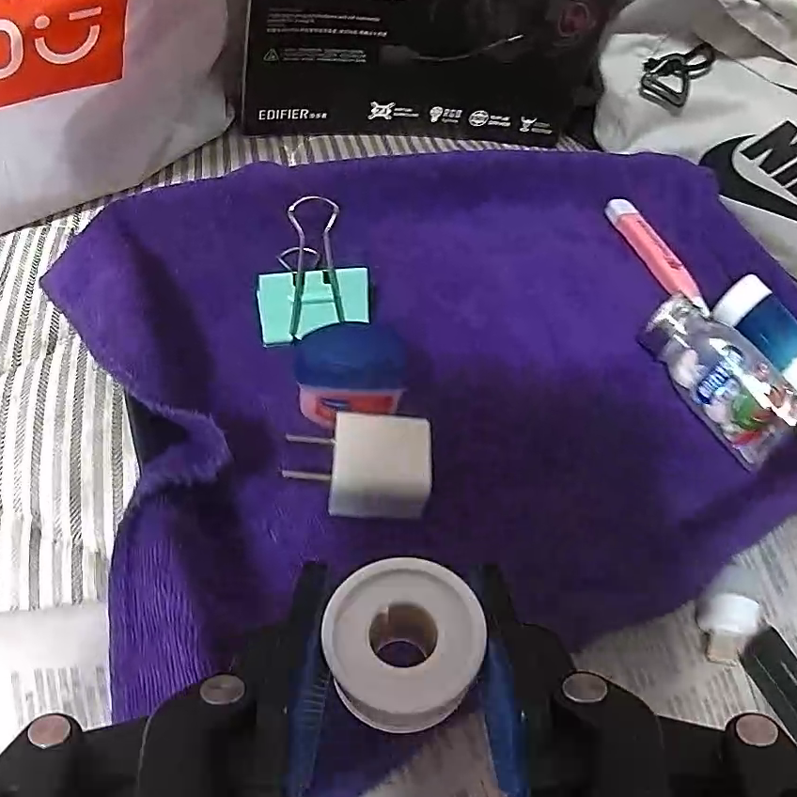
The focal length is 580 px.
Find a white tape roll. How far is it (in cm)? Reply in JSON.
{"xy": [400, 632], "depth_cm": 10.3}
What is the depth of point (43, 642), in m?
0.144
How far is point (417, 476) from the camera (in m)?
0.167
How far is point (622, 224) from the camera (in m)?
0.292
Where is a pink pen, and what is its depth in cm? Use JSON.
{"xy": [651, 249], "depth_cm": 28.2}
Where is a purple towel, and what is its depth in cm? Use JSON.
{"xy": [578, 475], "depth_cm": 20.8}
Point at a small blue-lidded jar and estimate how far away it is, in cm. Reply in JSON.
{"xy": [349, 368], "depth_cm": 17.4}
